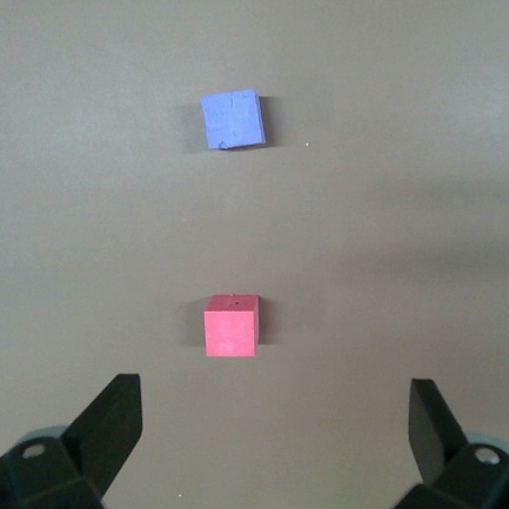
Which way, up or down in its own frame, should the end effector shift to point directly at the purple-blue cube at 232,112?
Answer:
Up
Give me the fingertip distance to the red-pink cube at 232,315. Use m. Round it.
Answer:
0.40 m
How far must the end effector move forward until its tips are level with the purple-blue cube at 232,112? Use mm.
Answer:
356 mm
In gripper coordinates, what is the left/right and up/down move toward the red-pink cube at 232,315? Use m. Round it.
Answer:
Left by 0.08 m, down by 0.07 m
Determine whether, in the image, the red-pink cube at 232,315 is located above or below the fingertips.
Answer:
Above
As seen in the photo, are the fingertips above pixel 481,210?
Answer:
No
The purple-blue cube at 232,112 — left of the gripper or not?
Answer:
Yes
